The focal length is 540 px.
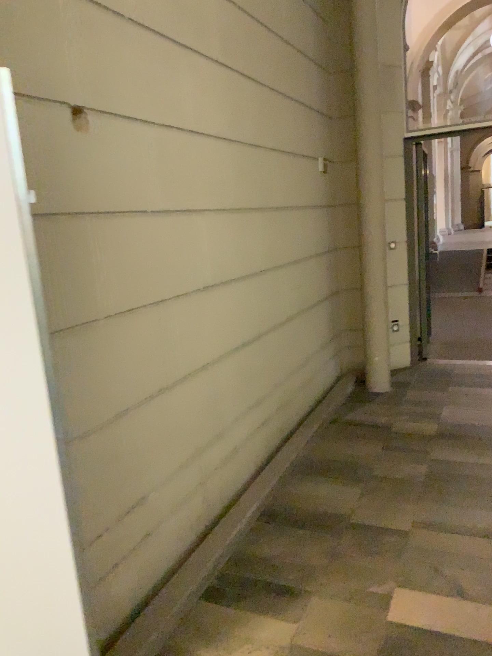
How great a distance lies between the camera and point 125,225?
2.24 metres

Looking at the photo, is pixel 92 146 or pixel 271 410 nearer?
pixel 92 146

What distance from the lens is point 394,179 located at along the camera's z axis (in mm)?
4395

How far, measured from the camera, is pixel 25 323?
1329mm

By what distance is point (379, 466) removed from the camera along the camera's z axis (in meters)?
3.32

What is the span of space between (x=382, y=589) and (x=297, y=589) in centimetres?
35

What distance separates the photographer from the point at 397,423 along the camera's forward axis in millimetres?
3961

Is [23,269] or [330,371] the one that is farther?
[330,371]

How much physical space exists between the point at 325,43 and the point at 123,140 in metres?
3.35

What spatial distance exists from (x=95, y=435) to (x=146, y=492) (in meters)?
0.46

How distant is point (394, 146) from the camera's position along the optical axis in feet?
14.3

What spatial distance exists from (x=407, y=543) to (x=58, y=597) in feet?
5.54

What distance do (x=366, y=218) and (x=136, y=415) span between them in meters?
2.87

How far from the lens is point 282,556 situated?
2529 millimetres

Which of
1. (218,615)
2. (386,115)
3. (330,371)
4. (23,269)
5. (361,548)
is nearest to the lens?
(23,269)

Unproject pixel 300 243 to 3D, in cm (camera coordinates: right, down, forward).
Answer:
(42, -59, 418)

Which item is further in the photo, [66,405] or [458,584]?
[458,584]

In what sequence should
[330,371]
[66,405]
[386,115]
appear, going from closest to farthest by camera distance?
1. [66,405]
2. [386,115]
3. [330,371]

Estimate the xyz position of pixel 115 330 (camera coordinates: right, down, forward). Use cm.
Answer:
(-52, 4, 219)

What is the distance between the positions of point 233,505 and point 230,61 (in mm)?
2494

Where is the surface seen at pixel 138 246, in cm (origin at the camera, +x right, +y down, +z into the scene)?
(-45, -32, 232)

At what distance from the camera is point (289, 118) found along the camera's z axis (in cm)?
400

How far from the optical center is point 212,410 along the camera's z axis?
295 centimetres
